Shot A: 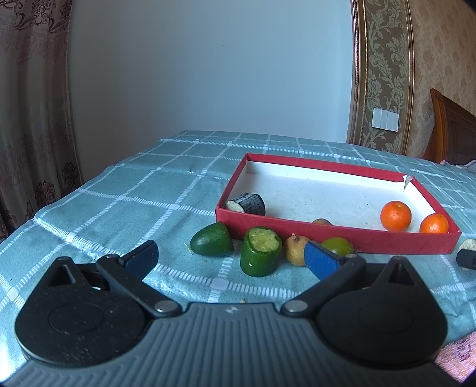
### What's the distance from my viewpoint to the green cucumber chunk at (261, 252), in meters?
0.170

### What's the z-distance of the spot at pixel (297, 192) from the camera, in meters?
0.316

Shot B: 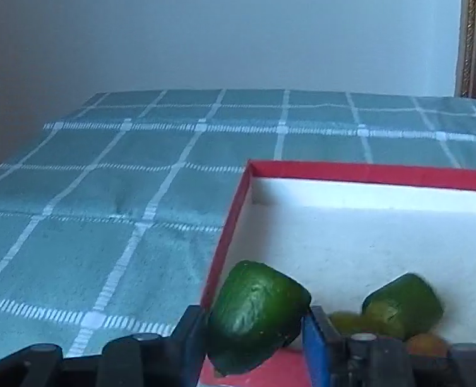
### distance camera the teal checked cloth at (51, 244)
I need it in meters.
0.319

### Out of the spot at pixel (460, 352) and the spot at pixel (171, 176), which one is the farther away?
spot at pixel (171, 176)

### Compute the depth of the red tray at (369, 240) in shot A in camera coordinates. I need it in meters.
0.185

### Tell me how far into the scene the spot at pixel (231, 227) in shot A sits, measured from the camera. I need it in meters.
0.216

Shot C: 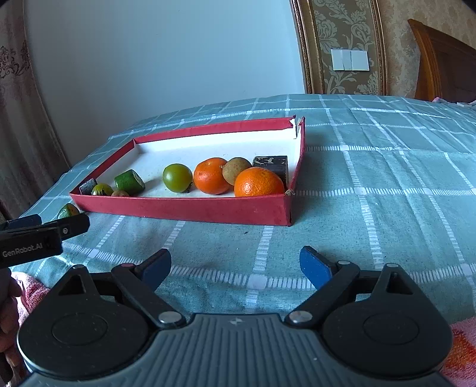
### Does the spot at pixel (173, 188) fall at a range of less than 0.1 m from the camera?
No.

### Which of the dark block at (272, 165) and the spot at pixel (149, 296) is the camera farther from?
dark block at (272, 165)

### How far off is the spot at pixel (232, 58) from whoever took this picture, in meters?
0.748

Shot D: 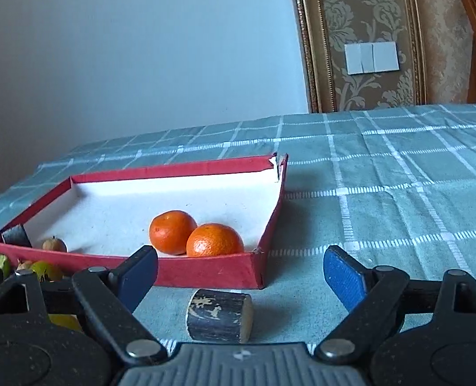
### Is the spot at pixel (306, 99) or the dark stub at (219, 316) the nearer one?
dark stub at (219, 316)

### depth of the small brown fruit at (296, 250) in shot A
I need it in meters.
0.182

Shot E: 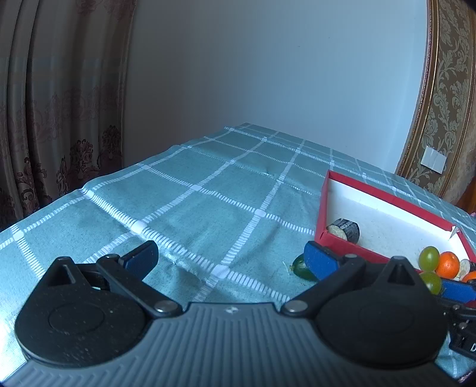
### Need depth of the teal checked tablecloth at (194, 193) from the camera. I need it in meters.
0.273

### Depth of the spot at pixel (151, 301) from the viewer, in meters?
0.063

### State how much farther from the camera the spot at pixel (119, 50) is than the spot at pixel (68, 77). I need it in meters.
0.169

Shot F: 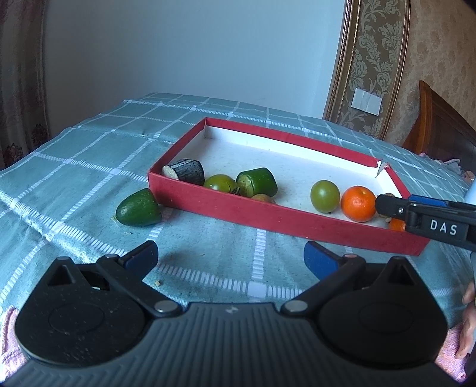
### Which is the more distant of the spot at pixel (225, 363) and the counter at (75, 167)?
counter at (75, 167)

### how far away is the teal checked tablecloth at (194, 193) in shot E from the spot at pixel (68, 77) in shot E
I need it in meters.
0.704

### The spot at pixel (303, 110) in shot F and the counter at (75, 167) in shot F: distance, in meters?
0.863

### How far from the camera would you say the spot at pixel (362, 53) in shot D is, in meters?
0.843

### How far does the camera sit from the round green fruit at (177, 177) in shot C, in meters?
0.250

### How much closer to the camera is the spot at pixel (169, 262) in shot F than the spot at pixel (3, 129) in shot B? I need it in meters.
0.673

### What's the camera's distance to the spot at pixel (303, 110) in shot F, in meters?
0.865

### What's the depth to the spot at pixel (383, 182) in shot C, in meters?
0.207

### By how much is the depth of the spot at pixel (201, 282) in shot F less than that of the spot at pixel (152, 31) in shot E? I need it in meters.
0.567

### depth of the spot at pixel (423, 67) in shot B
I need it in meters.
0.874

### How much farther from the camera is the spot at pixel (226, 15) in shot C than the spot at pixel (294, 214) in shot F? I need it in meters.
0.464

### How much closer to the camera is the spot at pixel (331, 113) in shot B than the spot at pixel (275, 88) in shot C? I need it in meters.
0.246

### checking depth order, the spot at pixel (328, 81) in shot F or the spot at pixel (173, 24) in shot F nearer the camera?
spot at pixel (173, 24) in shot F

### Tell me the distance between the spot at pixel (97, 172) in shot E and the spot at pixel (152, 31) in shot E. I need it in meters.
0.638

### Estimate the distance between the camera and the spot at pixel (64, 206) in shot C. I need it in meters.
0.255

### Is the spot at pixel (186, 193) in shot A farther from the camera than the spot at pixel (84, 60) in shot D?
No.

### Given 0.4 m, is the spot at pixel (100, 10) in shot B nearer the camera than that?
No.

